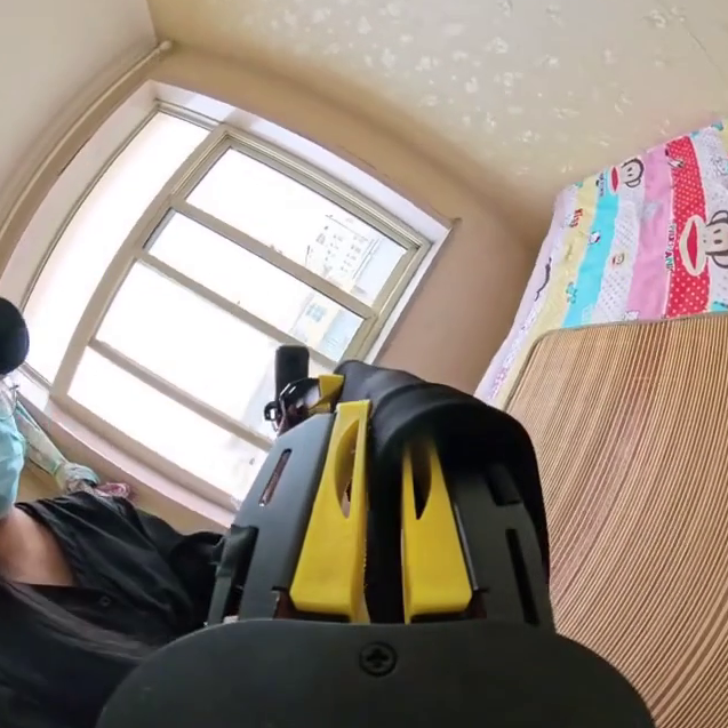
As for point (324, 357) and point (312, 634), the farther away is point (324, 357).
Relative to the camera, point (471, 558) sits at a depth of 6.0 centimetres.
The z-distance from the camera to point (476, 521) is 6.8 centimetres.
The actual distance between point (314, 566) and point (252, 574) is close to 1.4 centimetres.
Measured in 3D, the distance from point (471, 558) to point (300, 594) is 3.9 centimetres.
